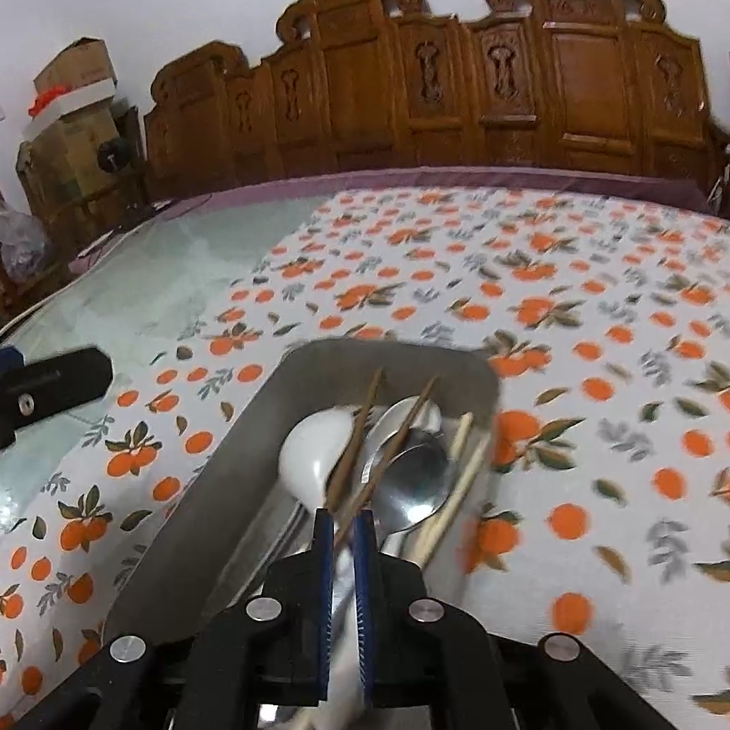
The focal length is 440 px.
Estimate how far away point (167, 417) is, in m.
0.323
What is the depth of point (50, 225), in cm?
135.5
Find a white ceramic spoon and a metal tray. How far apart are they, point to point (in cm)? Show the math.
White ceramic spoon: pixel (314, 446), depth ≈ 22.3 cm
Metal tray: pixel (233, 491), depth ≈ 21.7 cm
Gap in the image plane ≈ 4.8 cm
Depth gap = 22.3 − 21.7 = 0.6 cm
Distance = √(gap in the image plane² + depth gap²) = √(4.8² + 0.6²) = 4.8 cm
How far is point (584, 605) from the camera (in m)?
0.159
